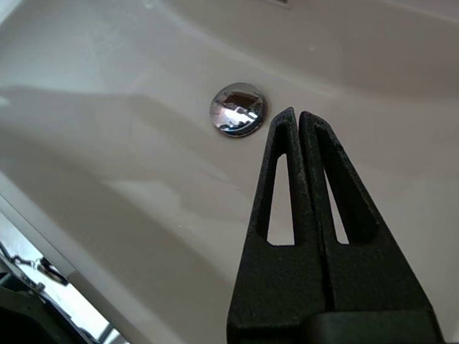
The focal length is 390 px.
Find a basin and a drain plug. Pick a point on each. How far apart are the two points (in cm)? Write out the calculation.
Basin: pixel (69, 106), depth ≈ 53.3 cm
Drain plug: pixel (237, 110), depth ≈ 47.1 cm
Offset in the image plane ≈ 23.7 cm
Depth offset = 53.3 - 47.1 = 6.2 cm
Total distance = √(offset in the image plane² + depth offset²) = √(23.7² + 6.2²) = 24.5 cm
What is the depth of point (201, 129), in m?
0.491
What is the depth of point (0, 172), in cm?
37.1
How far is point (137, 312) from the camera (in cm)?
28.3
